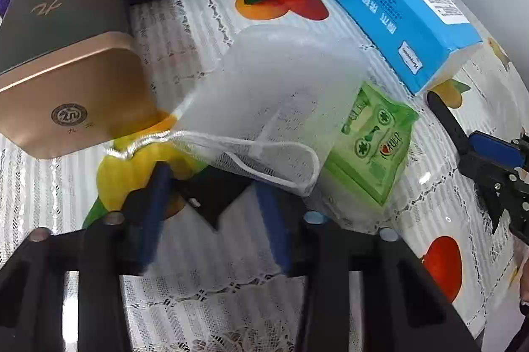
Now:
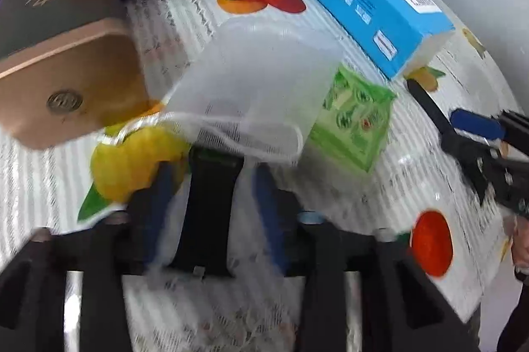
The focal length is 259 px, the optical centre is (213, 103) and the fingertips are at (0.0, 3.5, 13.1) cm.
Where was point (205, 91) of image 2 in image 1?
[219, 104]
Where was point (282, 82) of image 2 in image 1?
[301, 95]
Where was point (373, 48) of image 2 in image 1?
[398, 61]
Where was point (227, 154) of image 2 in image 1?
[239, 174]
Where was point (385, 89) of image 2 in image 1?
[408, 107]
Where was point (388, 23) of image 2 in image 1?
[414, 34]
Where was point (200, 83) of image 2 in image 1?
[214, 97]
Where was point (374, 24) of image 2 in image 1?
[399, 35]
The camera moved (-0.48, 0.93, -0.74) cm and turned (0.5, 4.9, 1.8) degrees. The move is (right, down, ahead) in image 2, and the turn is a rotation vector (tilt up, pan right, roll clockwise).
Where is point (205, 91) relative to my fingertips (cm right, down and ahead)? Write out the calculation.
Same point in image 1: (219, 104)
Lens distortion: small
With the camera's turn undone = (219, 104) rotated by (-0.5, -4.9, -1.8) degrees = (197, 106)
Disparity in y = 106 − 91 = 15 px
Pixels from centre = 106 − 103 = 3 px
Depth = (focal length × move down − pixels from centre × move ahead) ÷ disparity = (259 × 0.93 − 3 × (-0.74)) ÷ 15 = (240.87 − (-2.22)) ÷ 15 = 243.09 ÷ 15 = 16.2 cm
Right of the camera = (x − centre x) × depth ÷ focal length = (205 − 213) × 16.2 ÷ 259 = -0.5 cm
Down from the camera = (y − centre y) × depth ÷ focal length = (91 − 103) × 16.2 ÷ 259 = -0.8 cm
Offset = (right, down, depth) − fingertips = (-0.5, -0.8, 16.2) − (0.0, 3.5, 13.1) = (-0.5, -4.3, 3.1) cm
Is that point where the fingertips would close? no
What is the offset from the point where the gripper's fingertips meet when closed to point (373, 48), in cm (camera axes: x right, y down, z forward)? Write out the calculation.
Same point in image 1: (398, 61)
Lens distortion: significant, but it mostly cancels in the depth
With the camera's turn undone = (398, 61) rotated by (-0.5, -4.9, -1.8) degrees = (365, 60)
Disparity in y = 60 − 48 = 12 px
Pixels from centre = 60 − 103 = -43 px
Depth = (focal length × move down − pixels from centre × move ahead) ÷ disparity = (259 × 0.93 − (-43) × (-0.74)) ÷ 12 = (240.87 − 31.82) ÷ 12 = 209.05 ÷ 12 = 17.4 cm
Right of the camera ≈ 12.7 cm
Down from the camera ≈ -4.3 cm
Offset = (right, down, depth) − fingertips = (12.7, -4.3, 17.4) − (0.0, 3.5, 13.1) = (12.7, -7.8, 4.3) cm
Is that point where the fingertips would close? no
